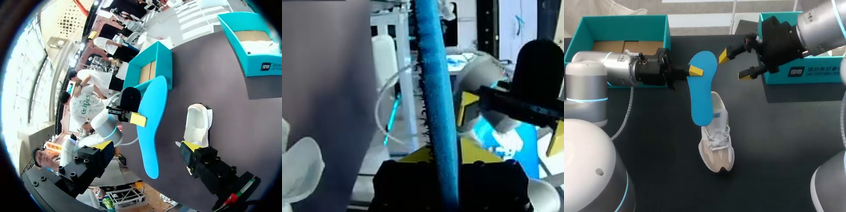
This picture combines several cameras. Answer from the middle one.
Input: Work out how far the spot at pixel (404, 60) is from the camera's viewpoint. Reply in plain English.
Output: Relative to the camera, the spot at pixel (404, 60) sits at a depth of 1977 mm.
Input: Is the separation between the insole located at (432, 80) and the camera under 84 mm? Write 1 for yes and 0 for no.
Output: 1
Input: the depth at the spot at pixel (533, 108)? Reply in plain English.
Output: The depth at the spot at pixel (533, 108) is 258 mm.
